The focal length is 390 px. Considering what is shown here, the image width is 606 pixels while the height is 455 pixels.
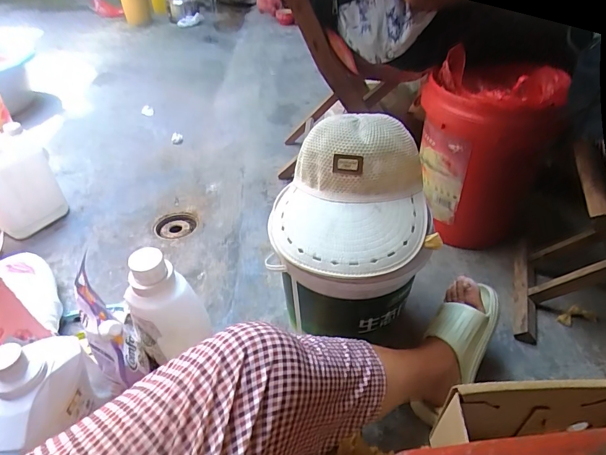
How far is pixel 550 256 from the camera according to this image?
2.793 ft

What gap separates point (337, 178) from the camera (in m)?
0.573

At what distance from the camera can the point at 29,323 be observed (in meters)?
0.619

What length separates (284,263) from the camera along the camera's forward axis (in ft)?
1.932

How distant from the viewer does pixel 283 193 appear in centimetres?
66.0

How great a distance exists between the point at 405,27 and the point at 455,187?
36.8 cm

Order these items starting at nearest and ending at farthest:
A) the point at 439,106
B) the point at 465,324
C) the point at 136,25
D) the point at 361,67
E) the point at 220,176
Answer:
the point at 465,324 < the point at 439,106 < the point at 361,67 < the point at 220,176 < the point at 136,25

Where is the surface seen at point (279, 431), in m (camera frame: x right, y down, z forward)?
(-0.021, 0.185, 0.356)

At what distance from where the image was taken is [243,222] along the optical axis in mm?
1022

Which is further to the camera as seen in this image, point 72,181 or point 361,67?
point 72,181

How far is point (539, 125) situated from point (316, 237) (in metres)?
0.510

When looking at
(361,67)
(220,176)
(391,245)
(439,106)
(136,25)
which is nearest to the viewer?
(391,245)

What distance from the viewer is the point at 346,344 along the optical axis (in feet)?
1.629

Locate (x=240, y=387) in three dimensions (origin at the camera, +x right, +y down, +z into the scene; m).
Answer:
(-0.055, 0.141, 0.345)

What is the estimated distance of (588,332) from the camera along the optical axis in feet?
2.530

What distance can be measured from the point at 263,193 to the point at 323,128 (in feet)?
1.770

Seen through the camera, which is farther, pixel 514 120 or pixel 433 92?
pixel 433 92

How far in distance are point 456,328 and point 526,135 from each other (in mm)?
407

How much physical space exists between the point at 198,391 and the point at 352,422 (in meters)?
0.214

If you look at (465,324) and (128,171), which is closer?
(465,324)

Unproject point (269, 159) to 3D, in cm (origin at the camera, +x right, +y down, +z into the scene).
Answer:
(-11.2, -23.0, 132.7)

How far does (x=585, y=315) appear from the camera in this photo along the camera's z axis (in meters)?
0.788

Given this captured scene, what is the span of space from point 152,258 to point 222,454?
29.0 cm
